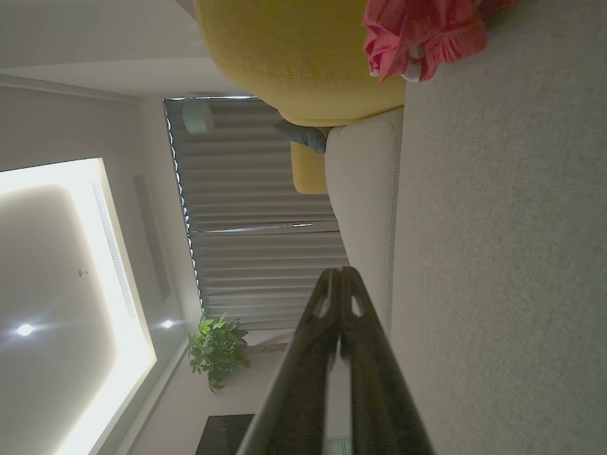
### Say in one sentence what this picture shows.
A sideways view from a gripper over a light grey sofa, with yellow cushions and a crumpled pinkish-red cloth item on it.

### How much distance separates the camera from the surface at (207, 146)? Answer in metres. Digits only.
3.91

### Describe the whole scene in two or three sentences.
The view is turned on its side and shows a grey fabric sofa with yellow cushions and a crumpled pinkish-red piece of fabric, with the dark gripper reaching in from the bottom edge. Behind the sofa are closed grey curtains, a leafy green plant and part of a dark, screen-like panel. The pale ceiling has a glowing recessed light panel and small spotlights.

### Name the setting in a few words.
a living room, on a grey sofa

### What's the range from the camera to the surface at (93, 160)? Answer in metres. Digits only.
2.96

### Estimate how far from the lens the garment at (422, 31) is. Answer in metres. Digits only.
0.15

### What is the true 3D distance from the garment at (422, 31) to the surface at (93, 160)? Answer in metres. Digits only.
3.43

